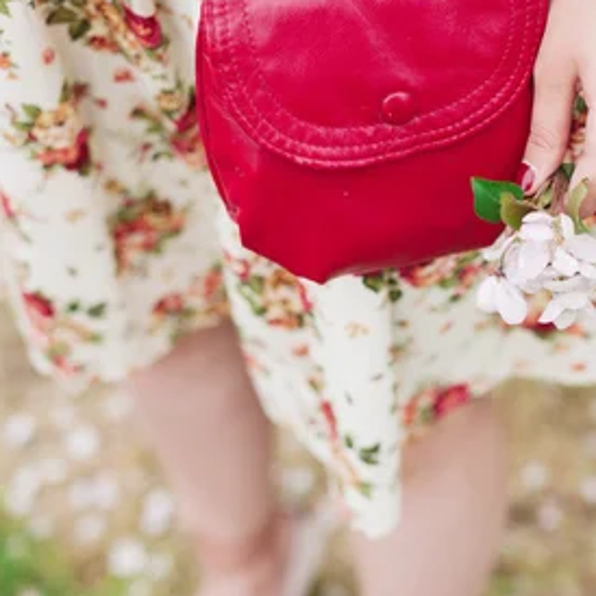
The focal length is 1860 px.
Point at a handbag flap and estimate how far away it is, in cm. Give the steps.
Pixel: (375, 46)
Edge pixels: (201, 81), (544, 7)
Span in the image = √((544 - 201)² + (81 - 7)²) = 351 px
Real span ≈ 15.2 cm
Depth = focal length · real span / span in the image = 1860 · 15.2 / 351 = 80.5 cm
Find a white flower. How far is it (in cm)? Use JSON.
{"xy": [551, 272], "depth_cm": 79.9}
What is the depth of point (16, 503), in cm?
154.4
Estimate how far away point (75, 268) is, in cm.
99.5
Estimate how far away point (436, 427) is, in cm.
105.1
